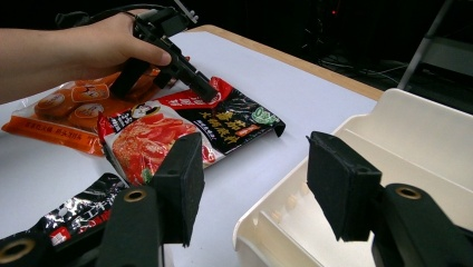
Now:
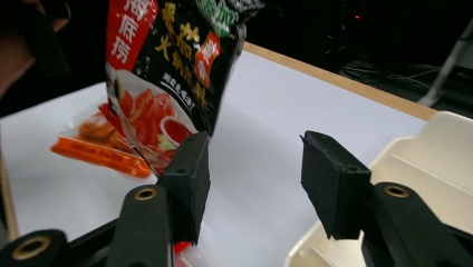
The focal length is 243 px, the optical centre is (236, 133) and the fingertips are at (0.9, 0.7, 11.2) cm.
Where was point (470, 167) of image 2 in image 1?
[414, 141]
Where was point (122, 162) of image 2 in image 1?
[80, 141]
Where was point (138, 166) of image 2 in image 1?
[98, 144]
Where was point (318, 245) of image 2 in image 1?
[272, 213]
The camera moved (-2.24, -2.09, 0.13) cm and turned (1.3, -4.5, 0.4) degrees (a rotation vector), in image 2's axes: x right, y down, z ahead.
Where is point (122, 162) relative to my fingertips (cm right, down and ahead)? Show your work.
Same point in image 1: (80, 141)
Lens distortion: small, but the shift is too small to rely on once the turn is undone
Estimated depth ≈ 32.5 cm
Right of the camera = (x − centre x) × depth ÷ focal length = (122 − 236) × 32.5 ÷ 243 = -15.2 cm
Down from the camera = (y − centre y) × depth ÷ focal length = (162 − 133) × 32.5 ÷ 243 = 3.9 cm
Offset = (right, down, depth) − fingertips = (-15.2, 3.9, 32.5) − (0.9, 0.7, 11.2) = (-16.1, 3.2, 21.3) cm
Is that point where the fingertips would close? no
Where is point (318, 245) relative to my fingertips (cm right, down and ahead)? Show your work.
Same point in image 1: (272, 213)
Lens distortion: small
Without the rotation = (272, 213) rotated by (-1.3, 4.5, -0.4) degrees = (293, 220)
Shift in x = 293 − 318 = -25 px
Pixels from centre = 293 − 236 = 57 px
Depth = (focal length × move right − pixels from centre × move ahead) ÷ shift = (243 × (-2.24) − 57 × 0.13) ÷ (-25) = (-544.32 − 7.41) ÷ (-25) = -551.73 ÷ (-25) = 22.1 cm
Right of the camera = (x − centre x) × depth ÷ focal length = (318 − 236) × 22.1 ÷ 243 = 7.5 cm
Down from the camera = (y − centre y) × depth ÷ focal length = (245 − 133) × 22.1 ÷ 243 = 10.2 cm
Offset = (right, down, depth) − fingertips = (7.5, 10.2, 22.1) − (0.9, 0.7, 11.2) = (6.6, 9.5, 10.9) cm
Is that point where the fingertips would close? no
